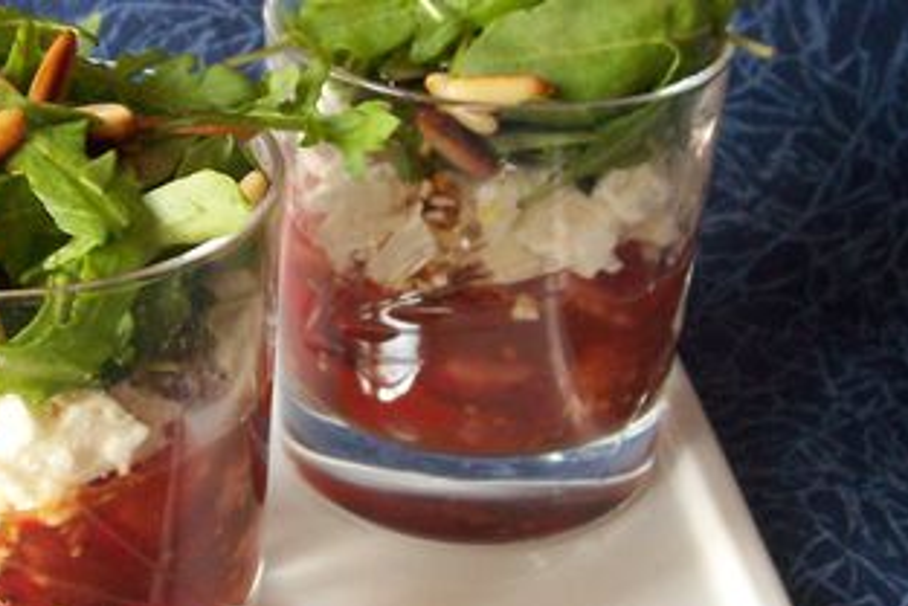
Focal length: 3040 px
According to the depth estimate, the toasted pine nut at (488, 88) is 439 mm from the camera.
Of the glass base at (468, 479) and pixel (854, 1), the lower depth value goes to the glass base at (468, 479).
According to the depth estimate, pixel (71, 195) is 369 mm from the camera.
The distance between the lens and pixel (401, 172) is 449 mm.
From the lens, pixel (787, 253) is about 633 mm away.
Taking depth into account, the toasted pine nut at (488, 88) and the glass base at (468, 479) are 77 mm apart.
